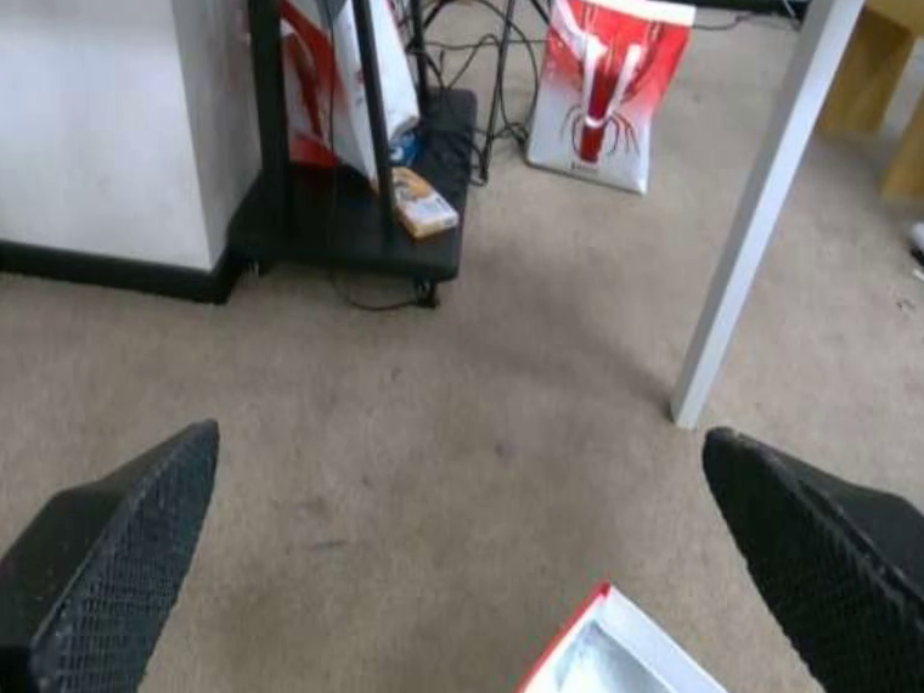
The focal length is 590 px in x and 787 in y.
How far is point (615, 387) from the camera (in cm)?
96.8
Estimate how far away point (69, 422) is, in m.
0.849
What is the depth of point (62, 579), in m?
0.072
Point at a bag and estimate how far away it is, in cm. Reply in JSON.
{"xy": [614, 51], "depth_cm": 126.0}
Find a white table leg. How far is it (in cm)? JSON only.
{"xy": [711, 337], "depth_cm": 81.6}
